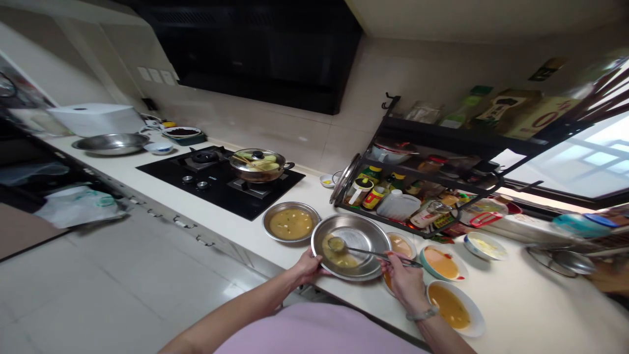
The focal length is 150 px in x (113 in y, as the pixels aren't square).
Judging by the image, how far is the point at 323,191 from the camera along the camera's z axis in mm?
808

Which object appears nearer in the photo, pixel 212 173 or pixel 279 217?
pixel 279 217

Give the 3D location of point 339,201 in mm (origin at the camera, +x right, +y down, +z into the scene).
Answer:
(125, 149, 711)

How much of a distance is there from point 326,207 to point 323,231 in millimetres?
184

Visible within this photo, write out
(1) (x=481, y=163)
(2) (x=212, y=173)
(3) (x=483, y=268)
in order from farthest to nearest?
1. (2) (x=212, y=173)
2. (3) (x=483, y=268)
3. (1) (x=481, y=163)

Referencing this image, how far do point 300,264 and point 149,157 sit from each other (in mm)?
1203

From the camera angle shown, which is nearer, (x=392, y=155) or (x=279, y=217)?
(x=392, y=155)

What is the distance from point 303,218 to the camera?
616mm

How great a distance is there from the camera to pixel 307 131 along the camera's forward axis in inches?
46.09

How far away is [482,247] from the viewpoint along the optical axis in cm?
60.5

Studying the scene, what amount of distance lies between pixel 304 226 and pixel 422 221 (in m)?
0.467

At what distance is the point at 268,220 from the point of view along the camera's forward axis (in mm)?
584

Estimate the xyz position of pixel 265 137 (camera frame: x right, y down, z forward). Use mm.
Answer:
(-401, -443, 1278)

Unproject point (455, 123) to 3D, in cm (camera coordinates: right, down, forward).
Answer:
(42.7, -21.3, 45.3)

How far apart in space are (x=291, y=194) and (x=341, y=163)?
1.397ft

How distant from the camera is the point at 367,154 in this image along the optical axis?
1.821 ft

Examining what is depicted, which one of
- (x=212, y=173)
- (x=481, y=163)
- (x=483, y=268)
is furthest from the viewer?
(x=212, y=173)

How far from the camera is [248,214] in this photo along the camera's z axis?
2.058ft

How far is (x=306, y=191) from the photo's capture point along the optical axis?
804mm

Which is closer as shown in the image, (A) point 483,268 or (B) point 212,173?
(A) point 483,268

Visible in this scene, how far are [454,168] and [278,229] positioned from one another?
70.2 centimetres

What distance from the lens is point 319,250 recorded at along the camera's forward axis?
50.9cm

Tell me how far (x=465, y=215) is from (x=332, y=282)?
1.940 feet
